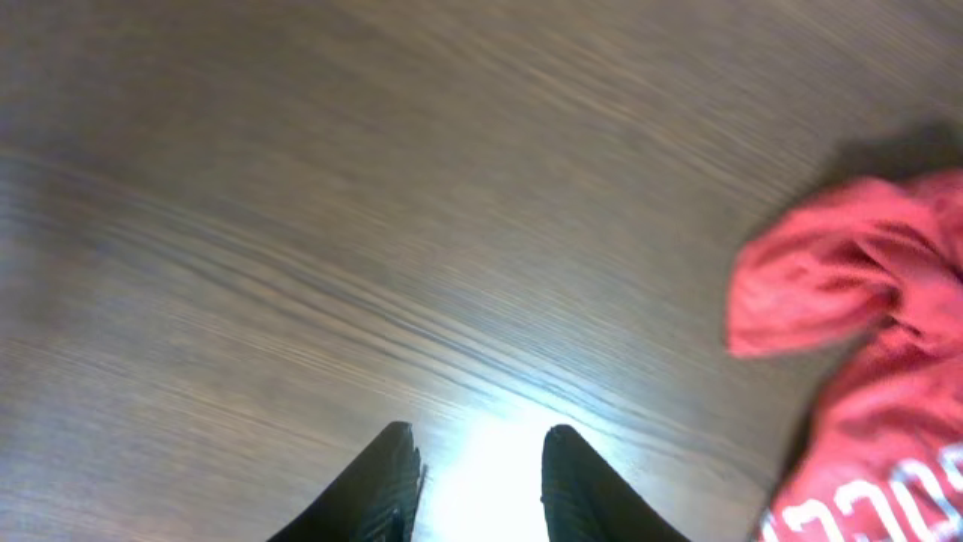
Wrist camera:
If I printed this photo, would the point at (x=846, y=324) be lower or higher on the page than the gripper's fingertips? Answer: higher
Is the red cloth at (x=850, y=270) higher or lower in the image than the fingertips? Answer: higher
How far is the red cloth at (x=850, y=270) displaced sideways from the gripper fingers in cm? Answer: right by 23.3 centimetres
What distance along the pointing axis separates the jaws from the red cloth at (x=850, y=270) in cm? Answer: ~20.6 centimetres
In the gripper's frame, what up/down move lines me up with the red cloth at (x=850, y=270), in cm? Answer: down by 5.5 centimetres
